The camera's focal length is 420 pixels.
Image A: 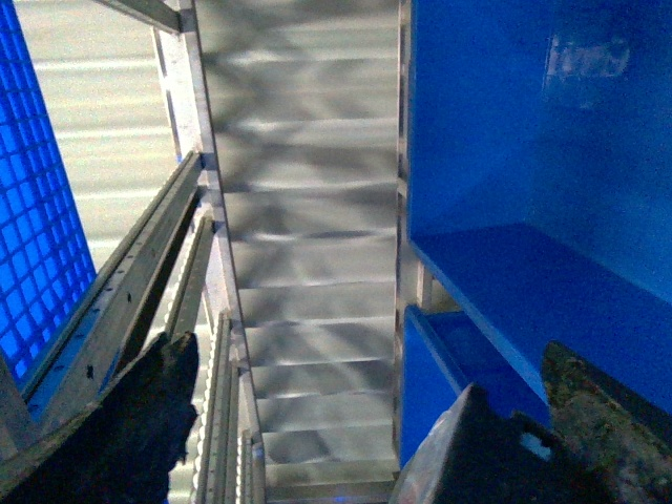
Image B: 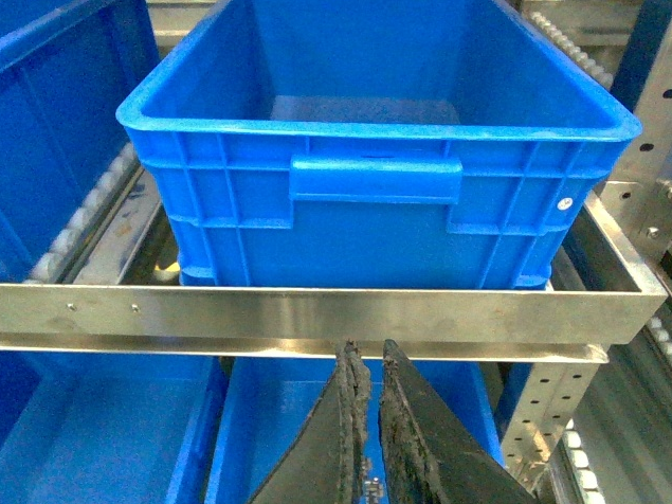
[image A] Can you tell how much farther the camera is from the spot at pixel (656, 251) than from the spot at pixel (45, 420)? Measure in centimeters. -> 14.6 cm
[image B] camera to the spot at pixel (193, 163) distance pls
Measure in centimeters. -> 27.2 cm
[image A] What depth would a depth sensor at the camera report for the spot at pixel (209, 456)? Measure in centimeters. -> 80.2 cm
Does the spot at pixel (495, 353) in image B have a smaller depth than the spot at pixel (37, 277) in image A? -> no
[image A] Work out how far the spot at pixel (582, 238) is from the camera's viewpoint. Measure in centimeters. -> 48.6 cm
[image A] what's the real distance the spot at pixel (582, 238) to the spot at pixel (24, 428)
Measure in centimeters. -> 53.3 cm
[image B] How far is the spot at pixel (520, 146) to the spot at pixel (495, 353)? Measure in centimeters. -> 21.3 cm
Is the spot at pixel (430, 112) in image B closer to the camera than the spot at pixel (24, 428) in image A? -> no
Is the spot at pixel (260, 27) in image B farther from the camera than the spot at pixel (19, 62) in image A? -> yes
